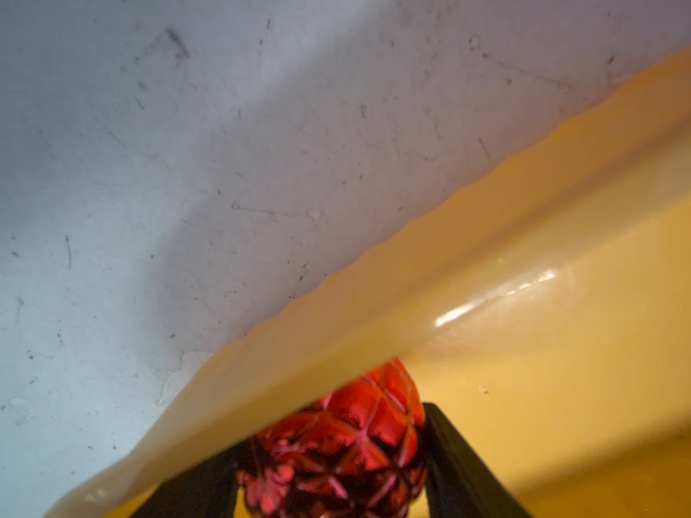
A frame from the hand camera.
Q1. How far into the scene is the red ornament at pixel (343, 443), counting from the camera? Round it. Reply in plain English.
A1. Looking through the camera, the red ornament at pixel (343, 443) is about 0.07 m away.

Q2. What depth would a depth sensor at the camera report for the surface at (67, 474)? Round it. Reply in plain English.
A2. The distance from the camera to the surface at (67, 474) is 0.15 m.

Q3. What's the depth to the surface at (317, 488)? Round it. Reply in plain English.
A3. The estimated depth of the surface at (317, 488) from the camera is 0.07 m.

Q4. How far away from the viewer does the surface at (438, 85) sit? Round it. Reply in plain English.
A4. In camera coordinates, the surface at (438, 85) has a depth of 0.09 m.

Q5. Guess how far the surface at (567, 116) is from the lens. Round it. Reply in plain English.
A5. The z-distance from the camera to the surface at (567, 116) is 0.09 m.

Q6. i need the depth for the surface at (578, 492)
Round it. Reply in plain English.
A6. The camera sees the surface at (578, 492) at a depth of 0.13 m.

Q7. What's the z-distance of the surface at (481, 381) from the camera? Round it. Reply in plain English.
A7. The surface at (481, 381) sits 0.12 m from the camera.

